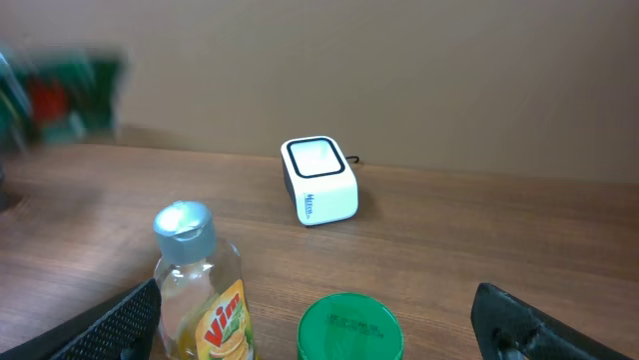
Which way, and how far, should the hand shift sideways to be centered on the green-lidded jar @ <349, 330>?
For the green-lidded jar @ <349, 330>: 2.1 centimetres right.
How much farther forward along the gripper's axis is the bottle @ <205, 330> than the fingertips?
Roughly 6.5 centimetres.
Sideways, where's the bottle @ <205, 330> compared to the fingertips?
Approximately 6.7 centimetres left.
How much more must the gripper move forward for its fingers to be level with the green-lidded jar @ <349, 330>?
Looks like 7.3 centimetres.
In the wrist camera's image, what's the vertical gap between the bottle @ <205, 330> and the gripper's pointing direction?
9.1 centimetres down in the tool frame.
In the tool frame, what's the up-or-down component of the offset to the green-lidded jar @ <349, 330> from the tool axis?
Around 9.9 centimetres down, I think.
